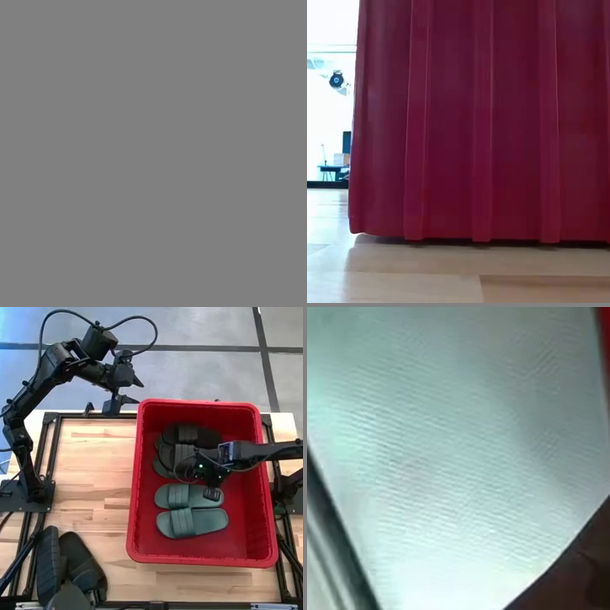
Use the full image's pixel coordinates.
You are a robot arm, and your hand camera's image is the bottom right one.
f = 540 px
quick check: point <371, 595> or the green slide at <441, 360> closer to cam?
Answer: The green slide at <441, 360>.
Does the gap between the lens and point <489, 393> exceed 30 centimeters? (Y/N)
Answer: N.
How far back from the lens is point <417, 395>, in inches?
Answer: 5.8 inches.
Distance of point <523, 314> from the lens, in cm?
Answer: 13.2 centimeters.
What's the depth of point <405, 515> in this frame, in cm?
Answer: 15.9 centimeters.
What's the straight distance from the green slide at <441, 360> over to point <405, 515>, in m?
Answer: 0.045 meters.
